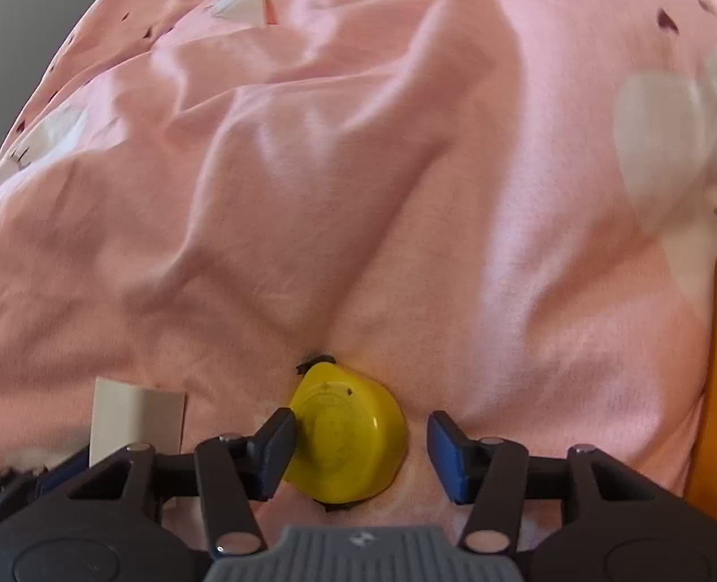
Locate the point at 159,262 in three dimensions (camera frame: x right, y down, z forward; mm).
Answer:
(-79, -12, 155)

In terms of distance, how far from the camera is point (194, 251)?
5.98 inches

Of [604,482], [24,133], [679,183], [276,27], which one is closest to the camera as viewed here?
[604,482]

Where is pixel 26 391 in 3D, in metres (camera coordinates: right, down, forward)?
(-0.163, 0.046, 0.157)

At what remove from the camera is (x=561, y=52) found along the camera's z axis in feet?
0.443

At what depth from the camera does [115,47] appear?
1.043ft

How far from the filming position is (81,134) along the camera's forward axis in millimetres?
201

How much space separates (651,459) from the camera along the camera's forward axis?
0.114 m

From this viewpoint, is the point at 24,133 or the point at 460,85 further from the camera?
the point at 24,133

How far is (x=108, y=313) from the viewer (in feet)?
0.560

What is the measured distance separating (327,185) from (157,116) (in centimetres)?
10.8

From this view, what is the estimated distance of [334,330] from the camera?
0.167 metres

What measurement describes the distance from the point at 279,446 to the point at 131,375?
0.097 meters

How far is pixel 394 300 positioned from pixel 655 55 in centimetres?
15.6

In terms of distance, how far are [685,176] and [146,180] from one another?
8.83 inches

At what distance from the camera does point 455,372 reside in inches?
5.67

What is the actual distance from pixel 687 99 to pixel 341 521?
8.81 inches

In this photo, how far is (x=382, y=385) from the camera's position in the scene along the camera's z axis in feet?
0.509

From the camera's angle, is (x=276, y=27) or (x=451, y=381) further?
(x=276, y=27)

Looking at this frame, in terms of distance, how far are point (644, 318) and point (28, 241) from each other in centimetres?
26.4

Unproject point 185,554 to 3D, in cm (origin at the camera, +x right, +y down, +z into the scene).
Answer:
(-2.5, 3.7, 4.8)

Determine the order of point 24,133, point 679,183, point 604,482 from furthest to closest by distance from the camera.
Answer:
point 24,133, point 679,183, point 604,482

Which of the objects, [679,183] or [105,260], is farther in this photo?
[105,260]
